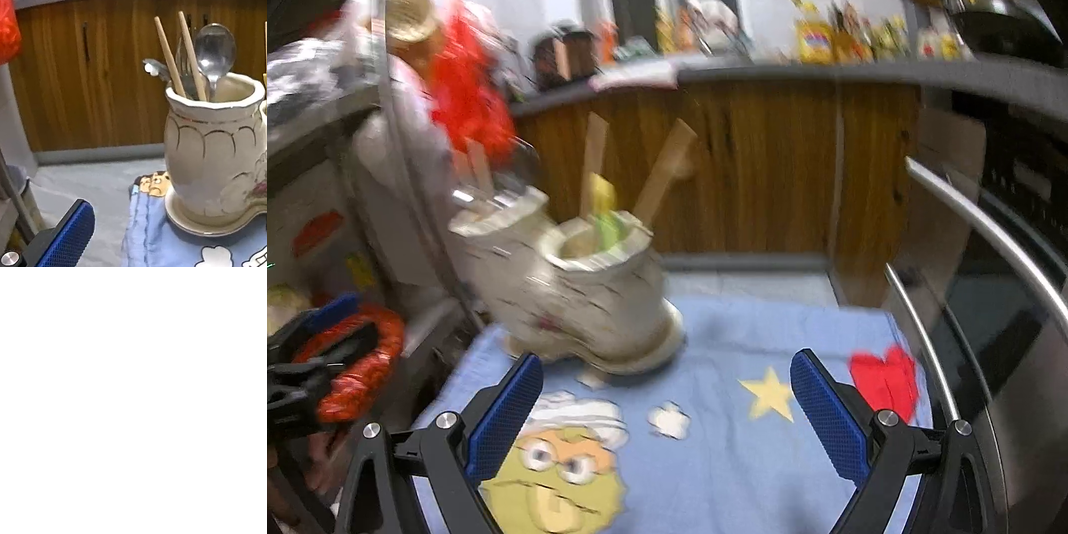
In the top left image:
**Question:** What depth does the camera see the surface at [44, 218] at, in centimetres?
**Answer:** 101.4 cm

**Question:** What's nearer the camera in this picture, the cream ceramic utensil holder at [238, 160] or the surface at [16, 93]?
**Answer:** the cream ceramic utensil holder at [238, 160]

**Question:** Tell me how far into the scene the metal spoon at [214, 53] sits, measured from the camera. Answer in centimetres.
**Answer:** 22.7 cm

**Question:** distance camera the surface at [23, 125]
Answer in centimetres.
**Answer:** 119.8 cm

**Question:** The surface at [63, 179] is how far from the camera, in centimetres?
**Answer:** 122.6 cm

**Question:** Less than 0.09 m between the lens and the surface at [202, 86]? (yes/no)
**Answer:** no

